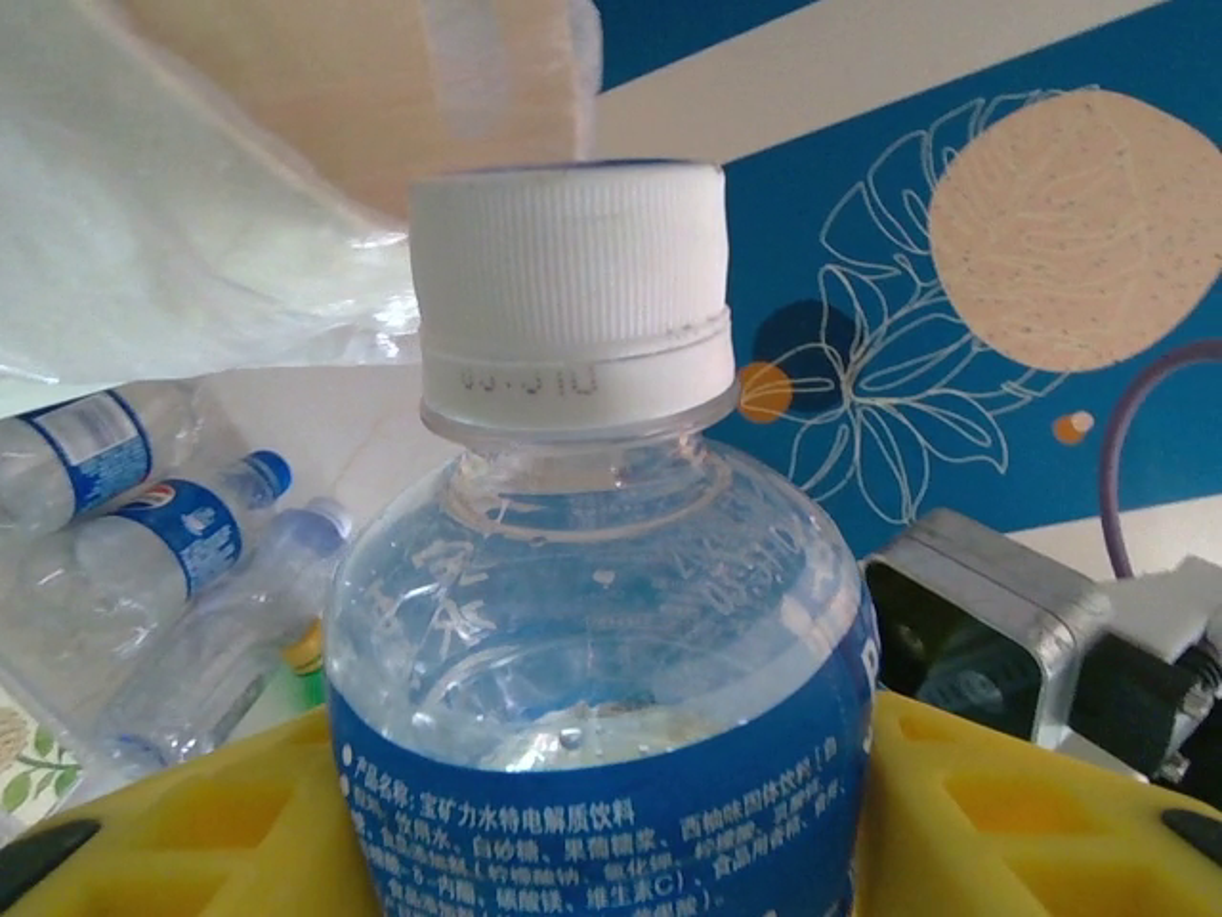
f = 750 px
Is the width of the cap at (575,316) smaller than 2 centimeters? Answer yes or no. no
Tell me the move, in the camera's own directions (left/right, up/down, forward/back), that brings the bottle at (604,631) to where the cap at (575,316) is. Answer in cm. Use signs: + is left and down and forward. (0.3, -3.0, 0.1)
